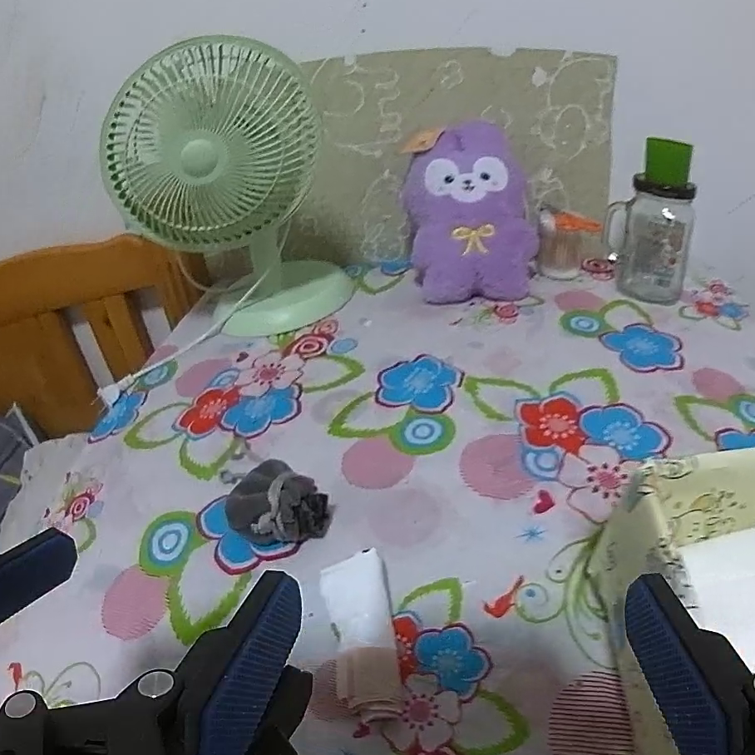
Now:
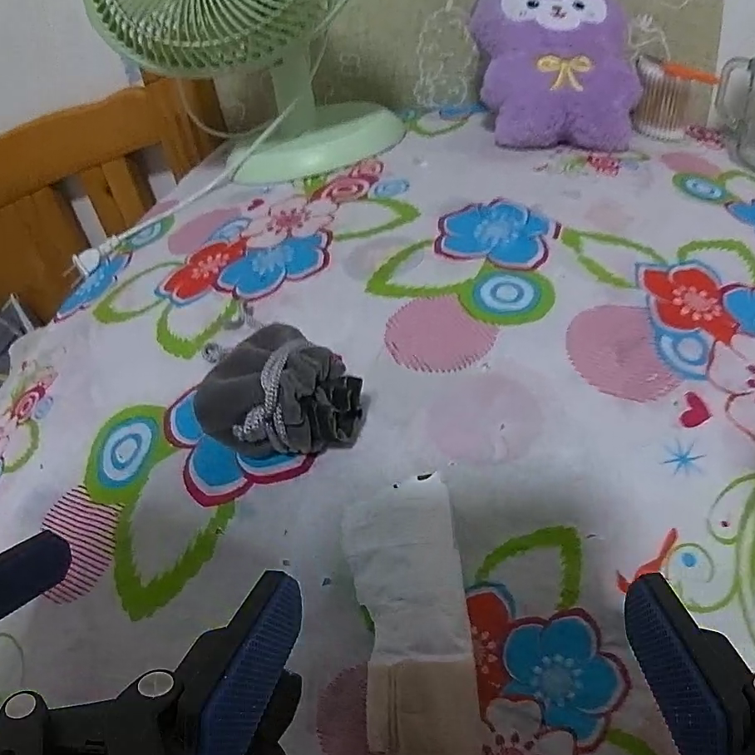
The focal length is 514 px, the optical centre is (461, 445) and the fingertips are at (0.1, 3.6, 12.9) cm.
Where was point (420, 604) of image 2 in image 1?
[367, 620]
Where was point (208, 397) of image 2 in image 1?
[232, 507]
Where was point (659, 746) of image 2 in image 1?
[514, 700]
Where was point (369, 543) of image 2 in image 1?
[336, 588]
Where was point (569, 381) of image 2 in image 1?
[460, 490]
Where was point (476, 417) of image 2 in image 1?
[399, 516]
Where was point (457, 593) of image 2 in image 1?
[387, 617]
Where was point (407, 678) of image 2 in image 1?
[359, 655]
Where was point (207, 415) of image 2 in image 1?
[232, 517]
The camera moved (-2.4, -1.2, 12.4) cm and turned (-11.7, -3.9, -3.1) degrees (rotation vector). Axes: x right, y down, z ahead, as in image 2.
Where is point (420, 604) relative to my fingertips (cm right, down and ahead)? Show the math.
Match in image 1: (367, 620)
Lens distortion: too large to triangulate
Depth by eye ≈ 14.1 cm
Right of the camera ≈ -1.2 cm
Down from the camera ≈ 4.5 cm
From the fingertips = (right, down, depth) - fingertips = (-1.2, 4.5, 14.1) - (0.1, 3.6, 12.9) = (-1.3, 0.9, 1.2) cm
If I closed now, would that point be between the fingertips? maybe
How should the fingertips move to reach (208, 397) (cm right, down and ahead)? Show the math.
Match in image 1: (232, 507)
Lens distortion: too large to triangulate
Depth by eye ≈ 17.6 cm
Right of the camera ≈ -9.5 cm
Down from the camera ≈ -1.8 cm
From the fingertips = (right, down, depth) - fingertips = (-9.5, -1.8, 17.6) - (0.1, 3.6, 12.9) = (-9.6, -5.4, 4.7) cm
If I closed now, would that point be between the fingertips? no
